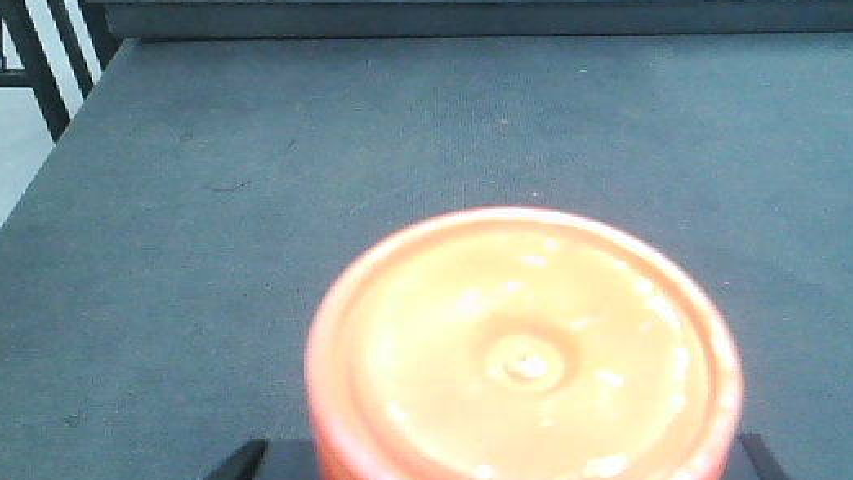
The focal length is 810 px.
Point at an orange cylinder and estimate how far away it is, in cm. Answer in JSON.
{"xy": [525, 381], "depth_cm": 9.1}
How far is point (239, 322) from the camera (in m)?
0.558
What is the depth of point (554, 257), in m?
0.107
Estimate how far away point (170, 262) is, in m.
0.610
